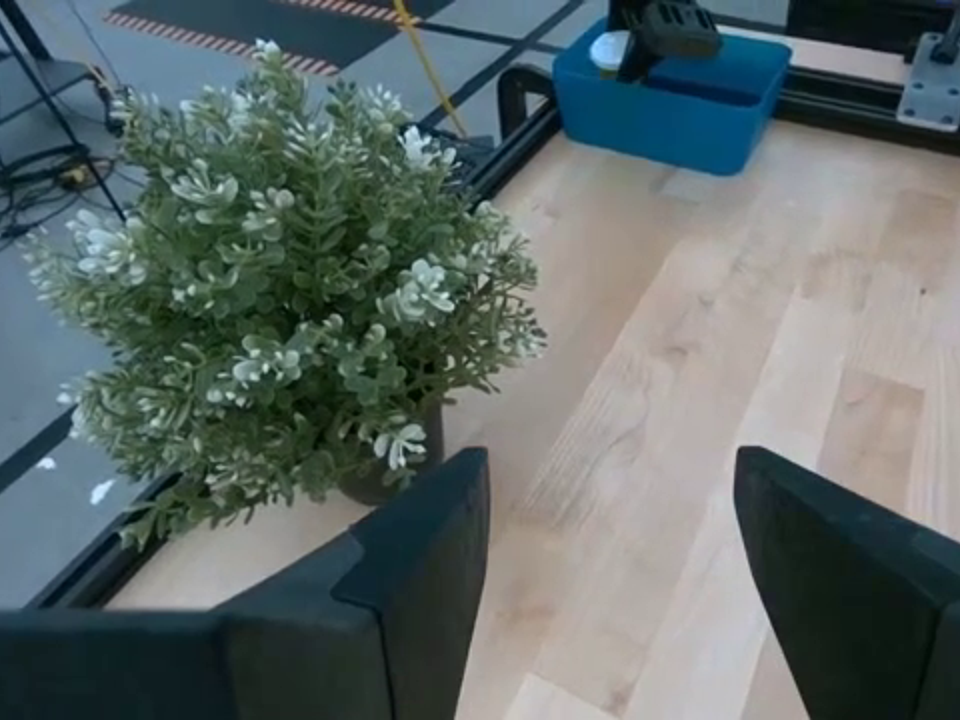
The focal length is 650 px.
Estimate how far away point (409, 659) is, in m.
0.067
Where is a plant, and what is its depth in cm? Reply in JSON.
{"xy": [297, 293], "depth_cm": 22.8}
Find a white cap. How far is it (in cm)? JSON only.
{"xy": [607, 49], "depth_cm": 56.2}
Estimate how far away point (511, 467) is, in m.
0.371
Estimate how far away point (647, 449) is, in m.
0.375
